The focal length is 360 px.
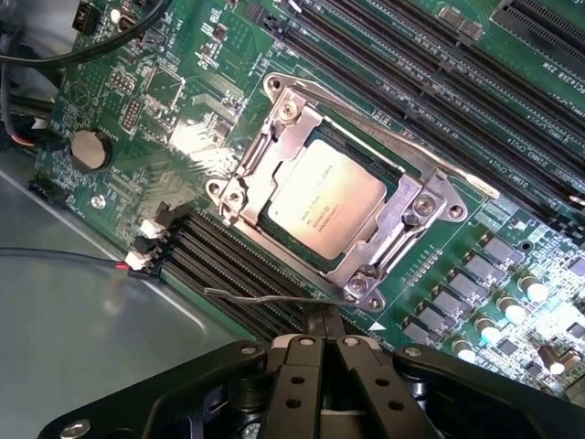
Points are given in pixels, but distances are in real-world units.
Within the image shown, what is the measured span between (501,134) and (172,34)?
0.15m

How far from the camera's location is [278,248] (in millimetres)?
173

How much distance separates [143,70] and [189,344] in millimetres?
133

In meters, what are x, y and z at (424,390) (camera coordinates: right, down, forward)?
(0.037, 0.046, 0.099)

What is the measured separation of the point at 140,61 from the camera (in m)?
0.17

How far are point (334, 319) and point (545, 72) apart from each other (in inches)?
4.78

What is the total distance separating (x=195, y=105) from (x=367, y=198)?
90 mm

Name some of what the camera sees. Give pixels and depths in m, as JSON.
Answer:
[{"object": "thin lever", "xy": [260, 296], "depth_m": 0.182}]

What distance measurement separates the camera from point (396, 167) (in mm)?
148

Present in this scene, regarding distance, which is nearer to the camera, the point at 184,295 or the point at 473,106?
the point at 473,106

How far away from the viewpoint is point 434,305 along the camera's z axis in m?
0.16

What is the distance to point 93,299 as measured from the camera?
167mm

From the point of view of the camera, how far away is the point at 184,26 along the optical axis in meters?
0.16

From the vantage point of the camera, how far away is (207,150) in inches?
6.73

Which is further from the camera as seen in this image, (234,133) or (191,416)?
(234,133)

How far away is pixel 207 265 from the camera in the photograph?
185 millimetres

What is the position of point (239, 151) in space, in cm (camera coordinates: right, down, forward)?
(-2.4, -3.4, 16.7)

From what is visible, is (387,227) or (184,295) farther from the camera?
(184,295)
